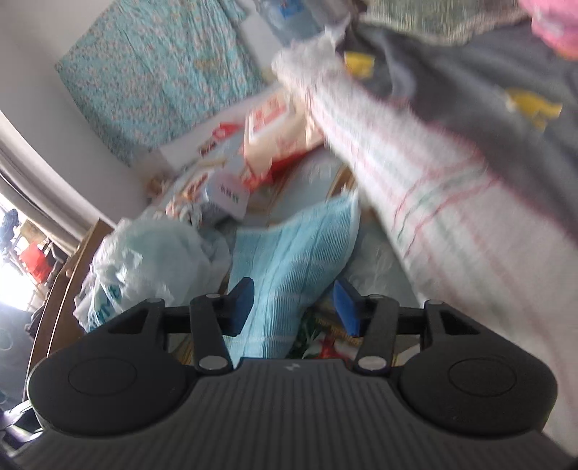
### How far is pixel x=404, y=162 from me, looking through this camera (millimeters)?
170 mm

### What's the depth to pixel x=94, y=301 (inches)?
9.5 in

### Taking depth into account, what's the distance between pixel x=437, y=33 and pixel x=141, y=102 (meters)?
1.786 m

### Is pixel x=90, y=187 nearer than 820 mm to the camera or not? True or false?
false

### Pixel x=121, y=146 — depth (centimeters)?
162.2 cm

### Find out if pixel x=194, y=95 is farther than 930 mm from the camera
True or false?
true

